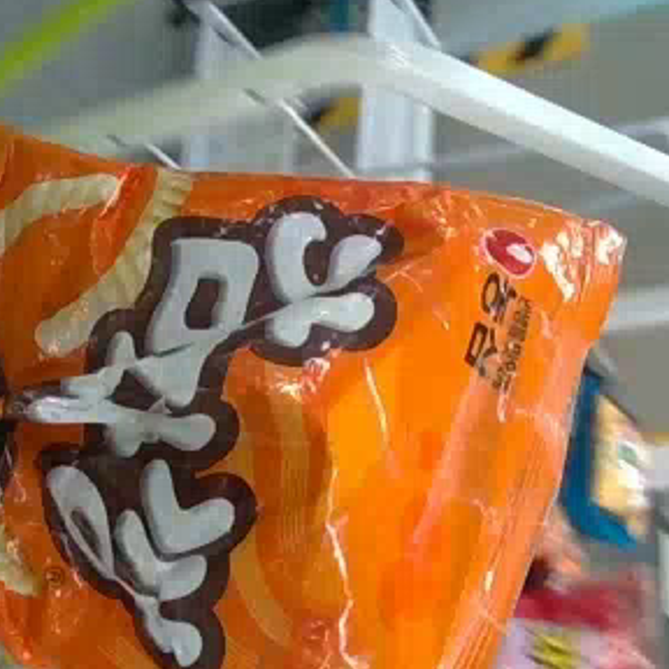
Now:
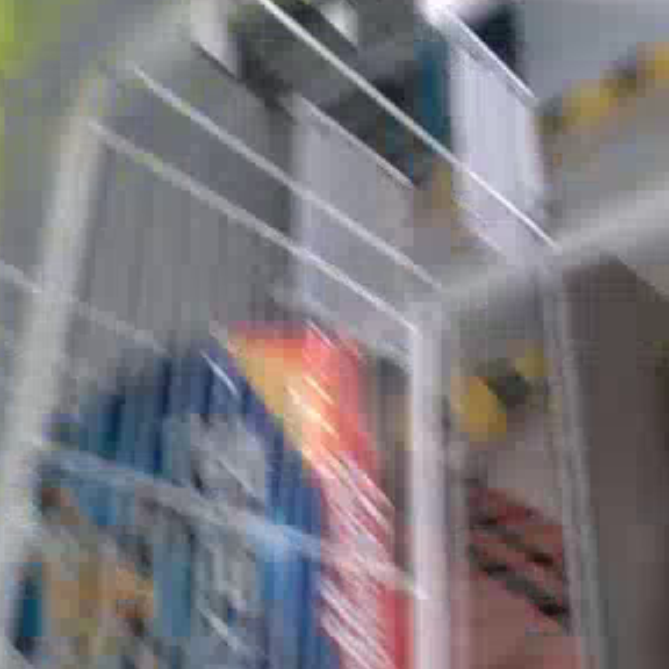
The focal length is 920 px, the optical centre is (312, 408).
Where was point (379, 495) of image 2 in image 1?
hidden
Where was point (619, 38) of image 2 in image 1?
[531, 9]
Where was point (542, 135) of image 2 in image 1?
hidden
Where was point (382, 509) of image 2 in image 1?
hidden
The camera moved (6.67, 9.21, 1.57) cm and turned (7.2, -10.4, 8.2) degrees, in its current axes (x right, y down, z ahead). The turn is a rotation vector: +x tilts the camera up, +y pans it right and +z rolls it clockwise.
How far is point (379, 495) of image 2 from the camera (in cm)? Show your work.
Same point in image 1: hidden, so can't triangulate
Estimated depth ~ 51.9 cm
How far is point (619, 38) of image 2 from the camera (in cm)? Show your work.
Same point in image 1: (531, 9)
Lens distortion: small
Without the rotation = (531, 9) rotated by (-7.2, 10.4, -8.2) degrees = (648, 83)
Parallax in y = 83 - 38 = 45 px
Pixels from centre = 83 - 408 = -325 px
Depth = (focal length * move down - pixels from centre * move ahead) / parallax = (920 * 9.21 - (-325) * 1.57) / 45 = (8473.2 - (-510.25)) / 45 = 8983.45 / 45 = 199.6 cm
